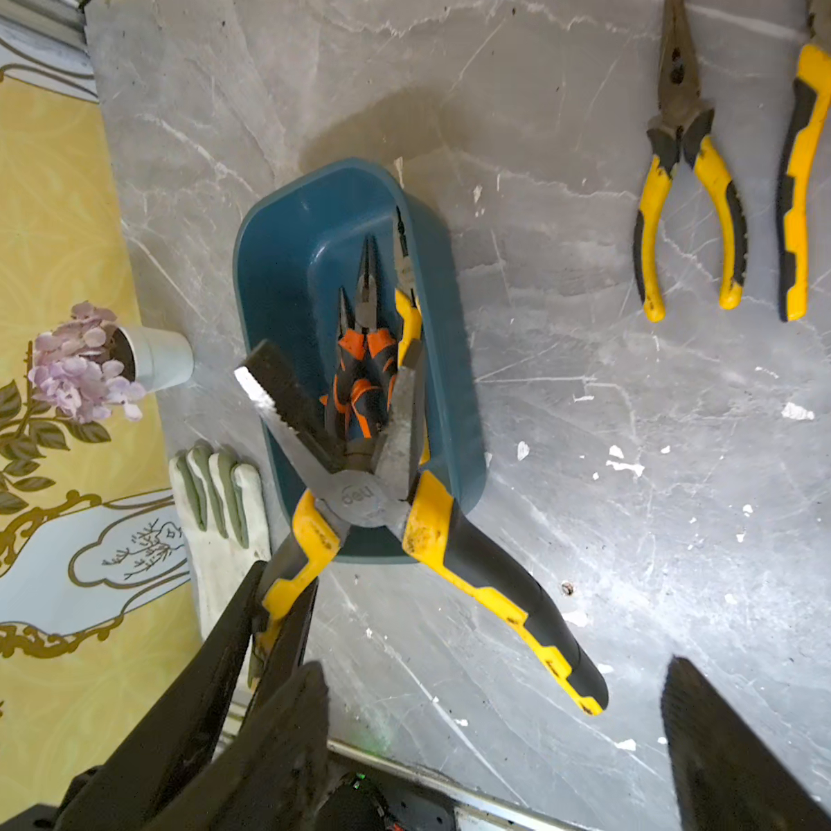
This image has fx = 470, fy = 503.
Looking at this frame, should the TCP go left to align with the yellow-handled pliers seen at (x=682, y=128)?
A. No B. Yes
A
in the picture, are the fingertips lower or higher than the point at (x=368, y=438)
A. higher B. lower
B
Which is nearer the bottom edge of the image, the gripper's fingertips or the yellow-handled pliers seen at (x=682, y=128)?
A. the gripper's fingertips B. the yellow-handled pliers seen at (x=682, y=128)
A
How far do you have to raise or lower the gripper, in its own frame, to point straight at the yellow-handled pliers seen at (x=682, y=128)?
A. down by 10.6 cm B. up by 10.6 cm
B
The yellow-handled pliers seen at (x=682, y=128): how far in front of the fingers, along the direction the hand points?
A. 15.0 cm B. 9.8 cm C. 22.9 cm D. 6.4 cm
C
